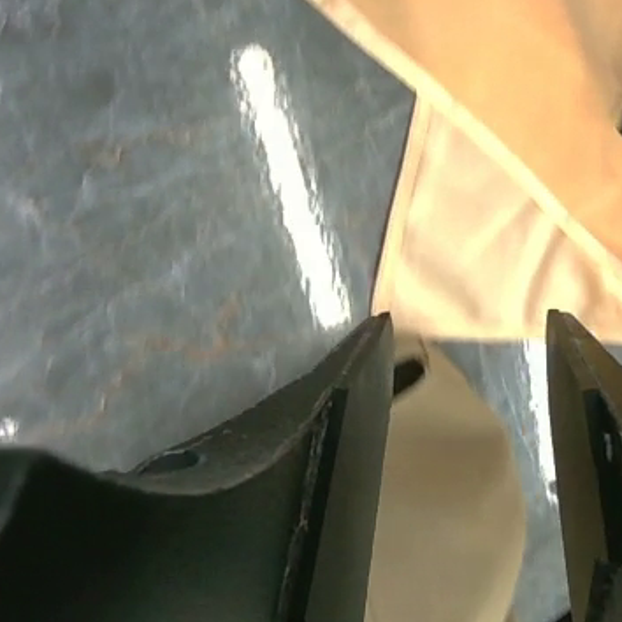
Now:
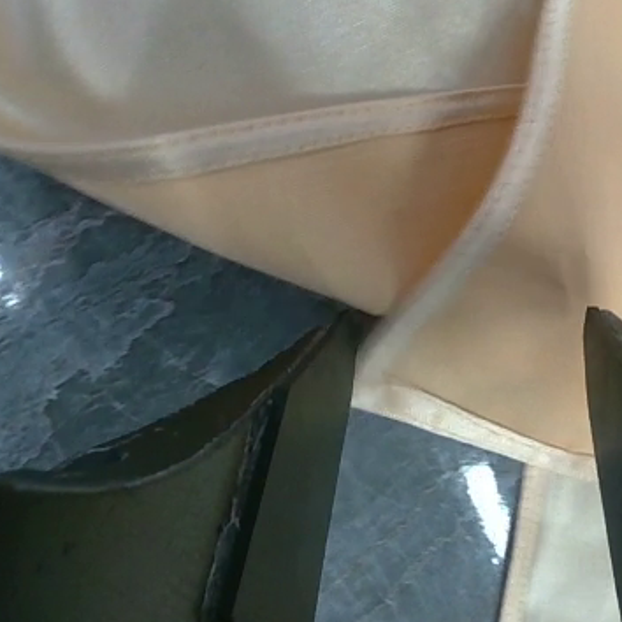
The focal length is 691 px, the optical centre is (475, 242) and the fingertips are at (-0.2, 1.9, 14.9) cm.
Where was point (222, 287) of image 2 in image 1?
out of view
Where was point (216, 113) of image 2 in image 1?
out of view
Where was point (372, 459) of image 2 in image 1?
[314, 46]
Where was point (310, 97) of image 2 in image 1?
out of view
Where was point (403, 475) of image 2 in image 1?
[332, 68]
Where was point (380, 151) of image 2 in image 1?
out of view
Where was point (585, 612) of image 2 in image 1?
[450, 247]
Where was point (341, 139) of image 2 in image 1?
out of view
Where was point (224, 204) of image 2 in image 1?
out of view
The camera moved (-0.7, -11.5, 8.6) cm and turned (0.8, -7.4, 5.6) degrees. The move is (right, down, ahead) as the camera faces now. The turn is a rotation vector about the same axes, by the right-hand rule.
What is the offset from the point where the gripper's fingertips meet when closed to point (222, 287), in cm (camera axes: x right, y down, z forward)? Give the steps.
Match in image 1: out of view, so can't triangulate
Depth by eye ≈ 13.9 cm
Right of the camera = (x − centre x) × depth / focal length = (222 − 475) × 13.9 / 691 = -5.1 cm
Down from the camera = (y − centre y) × depth / focal length = (287 − 242) × 13.9 / 691 = 0.9 cm
From the fingertips = (right, down, depth) − fingertips = (-5.1, 0.9, 13.9) − (-0.2, 1.9, 14.9) = (-4.9, -1.0, -1.0) cm
Would the fingertips close on that exact spot? maybe
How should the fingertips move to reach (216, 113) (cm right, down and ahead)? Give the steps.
Match in image 1: out of view, so can't triangulate
Depth by eye ≈ 12.9 cm
Right of the camera = (x − centre x) × depth / focal length = (216 − 475) × 12.9 / 691 = -4.8 cm
Down from the camera = (y − centre y) × depth / focal length = (113 − 242) × 12.9 / 691 = -2.4 cm
From the fingertips = (right, down, depth) − fingertips = (-4.8, -2.4, 12.9) − (-0.2, 1.9, 14.9) = (-4.6, -4.3, -2.0) cm
Would the fingertips close on that exact spot? no
